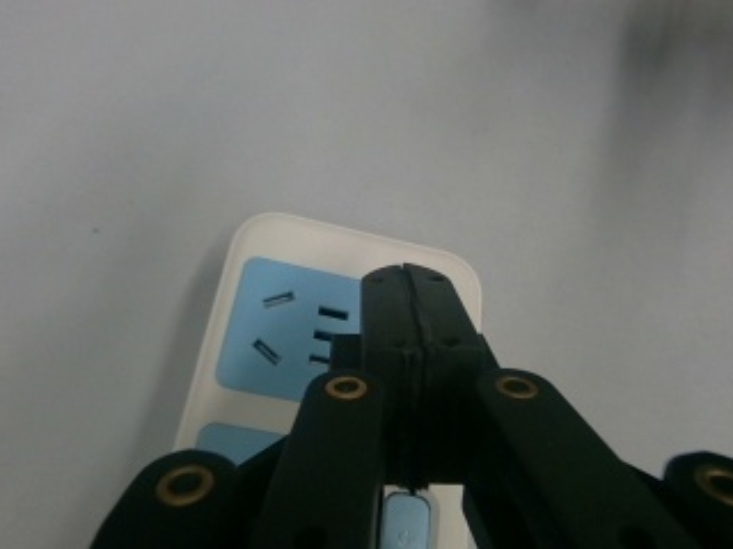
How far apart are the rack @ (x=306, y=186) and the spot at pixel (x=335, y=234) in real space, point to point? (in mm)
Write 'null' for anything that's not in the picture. null
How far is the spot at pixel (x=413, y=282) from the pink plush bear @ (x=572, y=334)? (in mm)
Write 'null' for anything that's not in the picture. null
